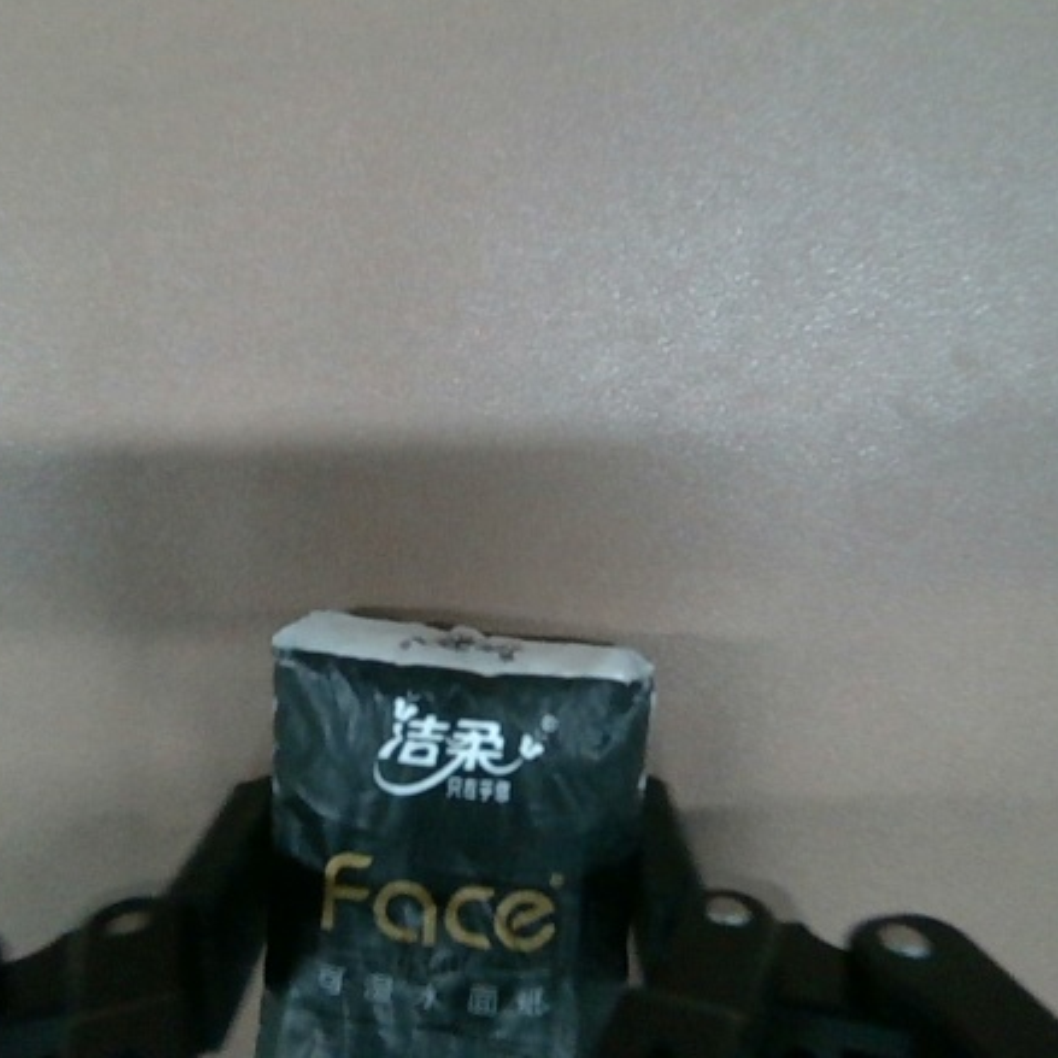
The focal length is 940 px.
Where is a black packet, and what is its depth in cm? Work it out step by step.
Pixel: (459, 767)
Opposite edges: (274, 834), (636, 849)
Size in pixels = √((636 − 274)² + (849 − 834)²) = 362 px
Real size ≈ 5.0 cm
Distance from the camera = focal length × real size / size in pixels = 940 × 5.0 / 362 = 13.0 cm
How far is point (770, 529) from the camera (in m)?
0.144
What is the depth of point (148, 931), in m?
0.111
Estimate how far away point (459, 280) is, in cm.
14.3
